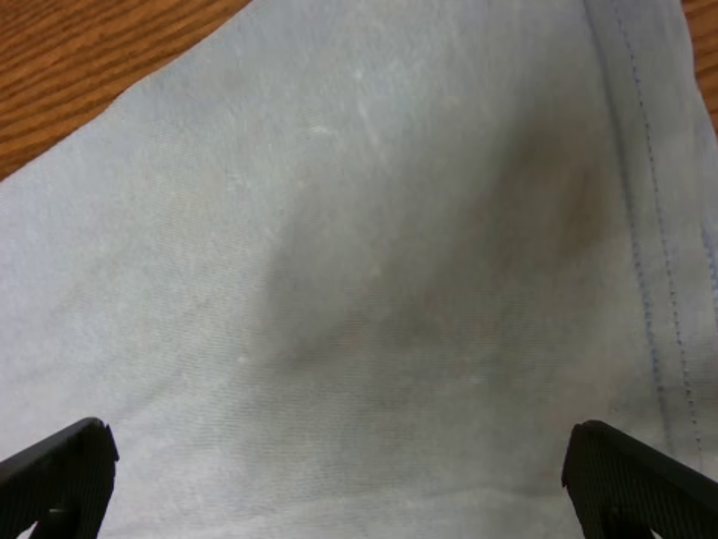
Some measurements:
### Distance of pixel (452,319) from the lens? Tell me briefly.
5.7in or so.

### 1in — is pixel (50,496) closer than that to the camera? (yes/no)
No.

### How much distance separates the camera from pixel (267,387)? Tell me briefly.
About 6.5in from the camera.

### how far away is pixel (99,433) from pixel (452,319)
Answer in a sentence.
I'd say 3.8in.

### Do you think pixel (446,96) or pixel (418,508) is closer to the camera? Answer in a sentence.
It looks like pixel (446,96) is nearer.

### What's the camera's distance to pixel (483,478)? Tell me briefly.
Around 6.1in.

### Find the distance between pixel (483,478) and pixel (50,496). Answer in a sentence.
The distance is about 4.9in.

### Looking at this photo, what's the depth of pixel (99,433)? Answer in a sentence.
That's 3.5in.

